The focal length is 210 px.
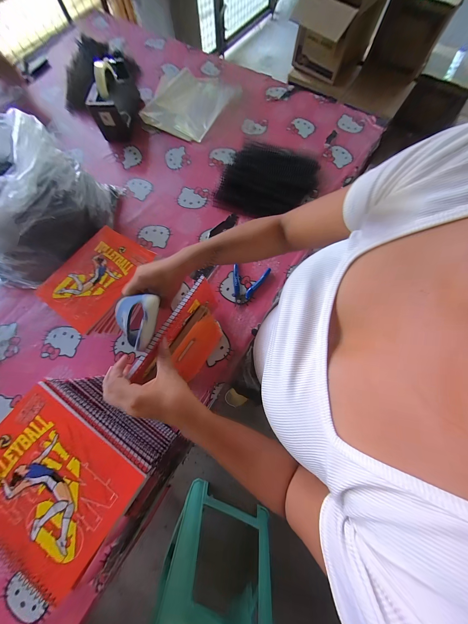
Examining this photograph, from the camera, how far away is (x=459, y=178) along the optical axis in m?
0.150

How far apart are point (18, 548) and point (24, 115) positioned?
66.8 cm

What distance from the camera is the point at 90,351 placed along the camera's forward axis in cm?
45.1

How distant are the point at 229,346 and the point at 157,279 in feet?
0.674

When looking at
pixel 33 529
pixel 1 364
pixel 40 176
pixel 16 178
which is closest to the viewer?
pixel 33 529

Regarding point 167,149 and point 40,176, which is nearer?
point 40,176

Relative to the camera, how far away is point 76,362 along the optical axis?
0.444 m

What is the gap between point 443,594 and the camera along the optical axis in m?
0.091

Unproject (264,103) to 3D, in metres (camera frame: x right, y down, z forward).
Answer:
(0.095, -0.653, 0.646)

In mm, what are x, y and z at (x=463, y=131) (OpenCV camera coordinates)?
(173, -137, 156)

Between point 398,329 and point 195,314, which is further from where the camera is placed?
point 195,314

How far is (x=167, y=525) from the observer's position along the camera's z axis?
109.1 centimetres

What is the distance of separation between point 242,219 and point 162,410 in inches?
18.35

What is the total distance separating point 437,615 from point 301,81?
224.7cm

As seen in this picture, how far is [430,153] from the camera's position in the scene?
167 mm

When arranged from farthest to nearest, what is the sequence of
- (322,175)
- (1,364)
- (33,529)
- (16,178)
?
(322,175) → (1,364) → (16,178) → (33,529)

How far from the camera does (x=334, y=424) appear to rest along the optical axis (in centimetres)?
16.3

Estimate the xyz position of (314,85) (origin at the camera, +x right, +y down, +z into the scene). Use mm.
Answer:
(525, -1484, 1349)

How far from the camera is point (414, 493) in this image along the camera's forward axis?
0.116 metres

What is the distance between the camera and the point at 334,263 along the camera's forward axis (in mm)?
217

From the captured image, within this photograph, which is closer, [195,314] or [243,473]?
[243,473]

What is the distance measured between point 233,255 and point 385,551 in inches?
13.96

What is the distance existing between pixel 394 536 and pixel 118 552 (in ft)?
1.564
